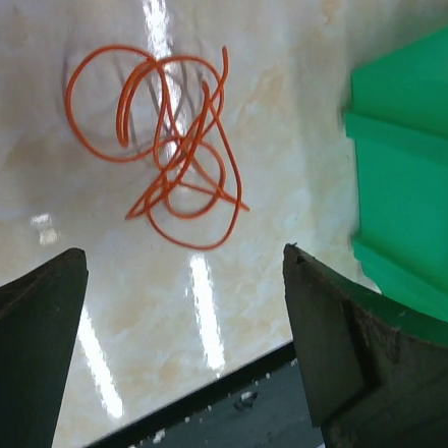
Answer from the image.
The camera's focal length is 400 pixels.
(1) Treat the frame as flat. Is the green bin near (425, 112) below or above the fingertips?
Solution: Above.
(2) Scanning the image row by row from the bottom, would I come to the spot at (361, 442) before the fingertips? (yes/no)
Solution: Yes.
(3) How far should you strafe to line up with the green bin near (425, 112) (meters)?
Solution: right 0.107
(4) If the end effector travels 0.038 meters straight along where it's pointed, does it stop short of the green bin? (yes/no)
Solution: Yes.
